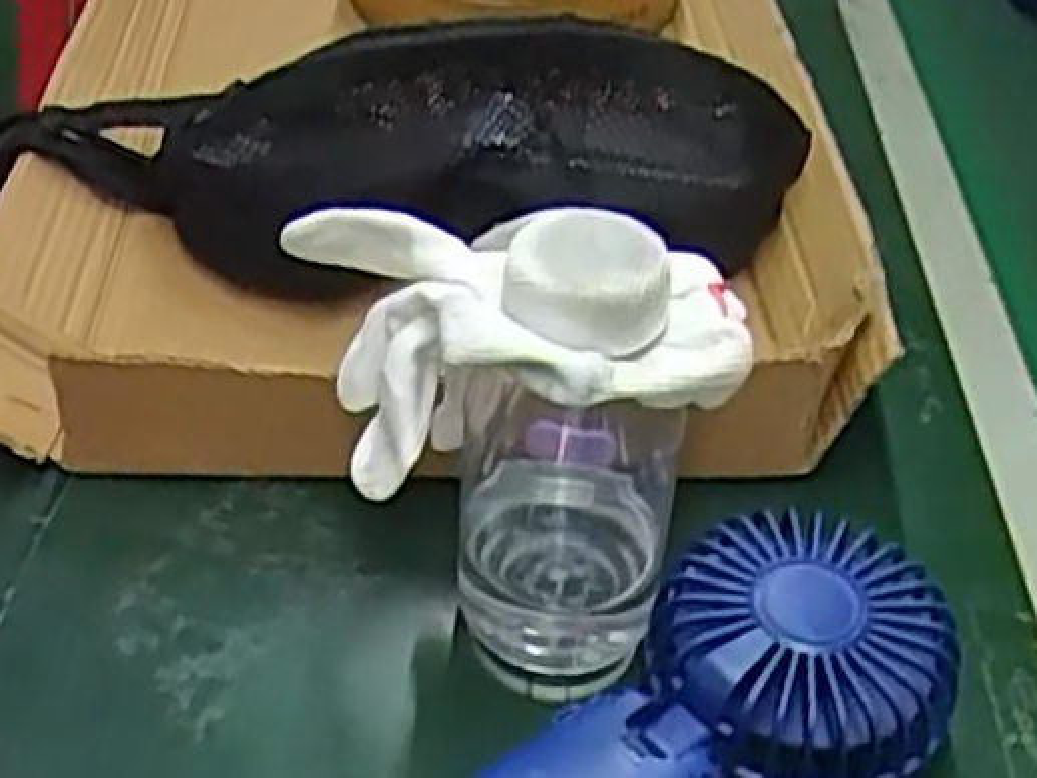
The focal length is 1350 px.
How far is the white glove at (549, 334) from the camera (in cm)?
37.9
